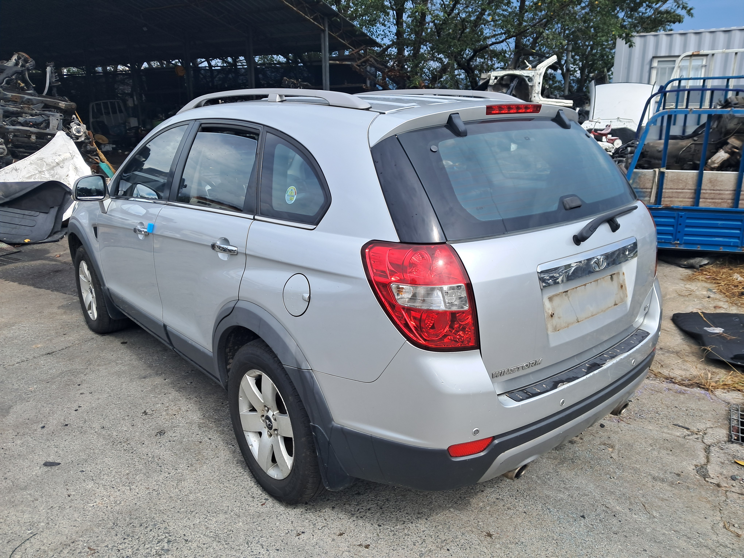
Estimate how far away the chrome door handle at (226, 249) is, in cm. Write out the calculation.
Endpoints: (210, 245), (238, 251)
Physical size ≈ 11.1 cm
Apparent size = sqrt((238 - 210)^2 + (251 - 245)^2) = 29 px
Focal length ≈ 580 px
Depth = focal length * physical size / apparent size = 580 * 11.1 / 29 = 222.0 cm
